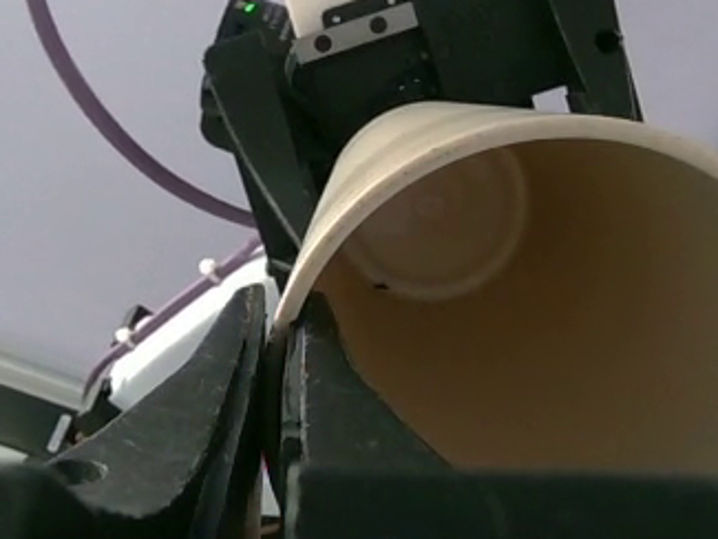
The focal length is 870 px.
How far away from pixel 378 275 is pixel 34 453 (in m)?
0.92

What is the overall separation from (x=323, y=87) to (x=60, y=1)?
1.778 feet

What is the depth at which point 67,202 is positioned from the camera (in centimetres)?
85.1

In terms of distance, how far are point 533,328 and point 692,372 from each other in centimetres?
4.7

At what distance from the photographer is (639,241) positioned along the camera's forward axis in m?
0.18

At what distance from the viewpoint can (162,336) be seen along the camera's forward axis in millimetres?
513

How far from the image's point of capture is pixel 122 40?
760 millimetres

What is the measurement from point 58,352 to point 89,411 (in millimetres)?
434

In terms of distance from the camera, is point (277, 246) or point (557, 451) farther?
point (277, 246)

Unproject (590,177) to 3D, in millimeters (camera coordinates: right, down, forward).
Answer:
(50, -20, 189)

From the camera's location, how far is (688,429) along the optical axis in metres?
0.17

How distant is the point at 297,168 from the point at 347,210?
14.2 centimetres

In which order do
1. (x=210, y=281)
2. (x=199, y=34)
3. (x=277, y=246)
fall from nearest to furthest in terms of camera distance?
(x=277, y=246) < (x=210, y=281) < (x=199, y=34)

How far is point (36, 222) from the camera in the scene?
2.840 ft

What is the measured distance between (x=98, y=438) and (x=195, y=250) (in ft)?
2.58

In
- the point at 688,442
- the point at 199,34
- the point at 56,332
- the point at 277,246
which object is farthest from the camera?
the point at 56,332

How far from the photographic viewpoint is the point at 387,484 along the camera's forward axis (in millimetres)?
34

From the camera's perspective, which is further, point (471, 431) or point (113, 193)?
point (113, 193)

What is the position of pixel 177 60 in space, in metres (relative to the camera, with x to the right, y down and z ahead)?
(-0.164, -0.189, 0.764)

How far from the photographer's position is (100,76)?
77.9 centimetres

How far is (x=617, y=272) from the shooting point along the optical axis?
190 mm

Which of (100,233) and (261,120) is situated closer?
(261,120)

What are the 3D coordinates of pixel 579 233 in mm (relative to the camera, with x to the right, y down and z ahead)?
(51, -9, 203)
